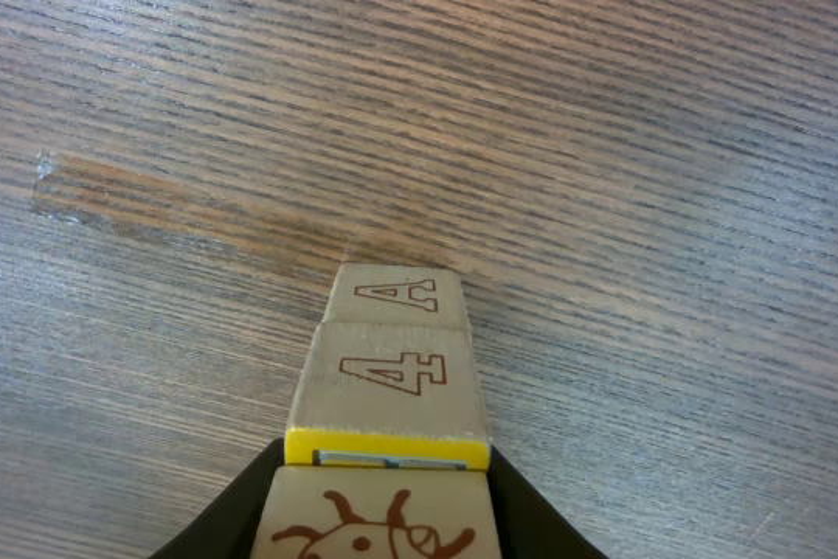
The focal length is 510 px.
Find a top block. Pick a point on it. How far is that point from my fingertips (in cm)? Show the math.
Where the fingertips would meet: pixel (380, 463), depth ≈ 9.5 cm
Top block: pixel (402, 295), depth ≈ 11.0 cm
Ahead = object depth - fingertip depth = 11.0 - 9.5 = 1.5 cm
Right of the fingertips ≈ 0.5 cm
Down from the fingertips ≈ -3.1 cm
Total distance = √(ahead² + right² + down²) = √(1.5² + 0.5² + (-3.1)²) = 3.5 cm
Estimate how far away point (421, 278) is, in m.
0.118
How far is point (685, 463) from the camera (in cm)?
14.8
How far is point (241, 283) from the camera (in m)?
0.130
